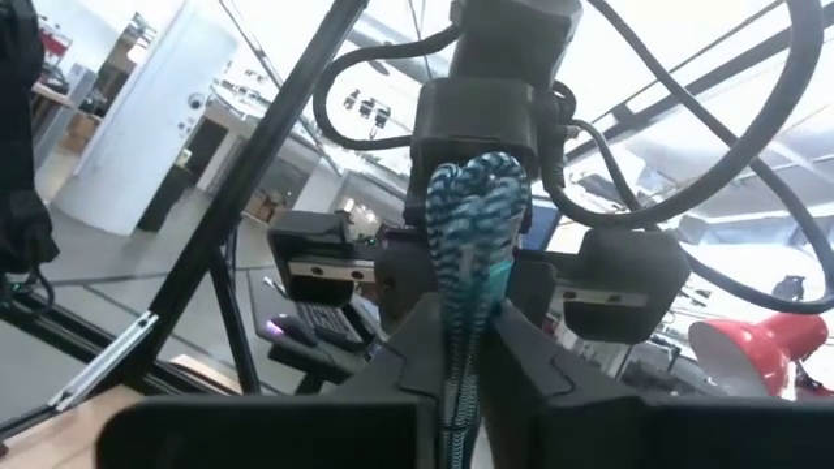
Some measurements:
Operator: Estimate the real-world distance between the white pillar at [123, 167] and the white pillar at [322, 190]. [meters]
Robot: roughly 1.815 m
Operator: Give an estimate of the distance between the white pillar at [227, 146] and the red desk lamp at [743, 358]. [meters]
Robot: roughly 4.988 m
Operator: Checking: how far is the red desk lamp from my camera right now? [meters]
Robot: roughly 0.511 m
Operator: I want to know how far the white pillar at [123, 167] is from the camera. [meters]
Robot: roughly 3.758 m
